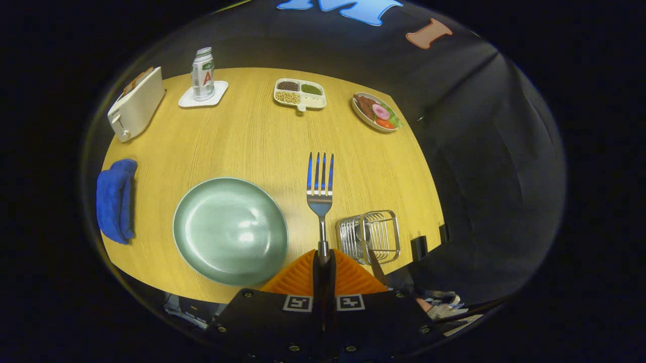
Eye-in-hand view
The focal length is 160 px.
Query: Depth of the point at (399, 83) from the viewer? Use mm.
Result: ~611 millimetres
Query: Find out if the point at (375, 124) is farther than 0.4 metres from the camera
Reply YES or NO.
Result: YES
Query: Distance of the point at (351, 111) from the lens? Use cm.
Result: ~50.9 centimetres
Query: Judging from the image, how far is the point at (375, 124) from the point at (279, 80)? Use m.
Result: ~0.367 metres
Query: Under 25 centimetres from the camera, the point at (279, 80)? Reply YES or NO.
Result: NO
